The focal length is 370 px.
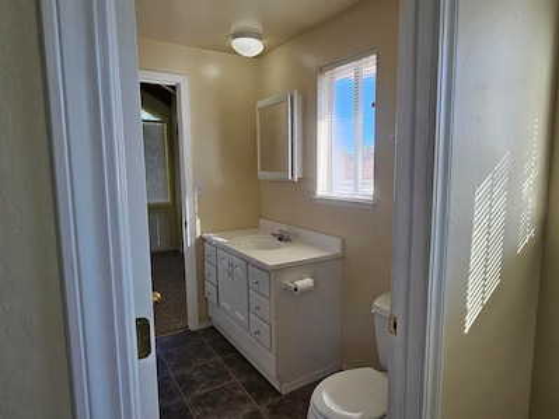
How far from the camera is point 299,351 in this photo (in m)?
2.36

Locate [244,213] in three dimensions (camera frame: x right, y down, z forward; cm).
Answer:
(-30, 4, 340)

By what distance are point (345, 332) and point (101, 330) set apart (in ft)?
6.77

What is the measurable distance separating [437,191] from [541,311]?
39.2 inches

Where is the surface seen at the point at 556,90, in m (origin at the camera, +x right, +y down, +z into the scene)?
(1.10, -0.47, 1.33)

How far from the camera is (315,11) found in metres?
2.27

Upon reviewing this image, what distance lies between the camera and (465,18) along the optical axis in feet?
3.07

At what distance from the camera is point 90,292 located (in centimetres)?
61

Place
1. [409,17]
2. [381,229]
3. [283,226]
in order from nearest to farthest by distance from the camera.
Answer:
[409,17], [381,229], [283,226]

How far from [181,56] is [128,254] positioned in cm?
271

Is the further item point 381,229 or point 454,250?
point 381,229

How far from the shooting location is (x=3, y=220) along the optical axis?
1.83 feet

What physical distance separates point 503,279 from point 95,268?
1283 millimetres

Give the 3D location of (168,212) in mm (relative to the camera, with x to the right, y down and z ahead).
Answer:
(-1650, 42, 5890)

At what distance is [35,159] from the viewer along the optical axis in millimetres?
567

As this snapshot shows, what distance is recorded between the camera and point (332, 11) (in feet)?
7.44

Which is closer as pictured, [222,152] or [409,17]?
[409,17]

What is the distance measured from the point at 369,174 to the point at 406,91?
127 cm

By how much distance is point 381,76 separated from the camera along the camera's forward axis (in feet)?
6.62

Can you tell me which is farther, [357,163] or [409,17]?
[357,163]

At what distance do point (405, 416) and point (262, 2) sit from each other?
2170 millimetres

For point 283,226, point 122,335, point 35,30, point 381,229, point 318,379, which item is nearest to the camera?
point 35,30

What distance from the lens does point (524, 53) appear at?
45.9 inches
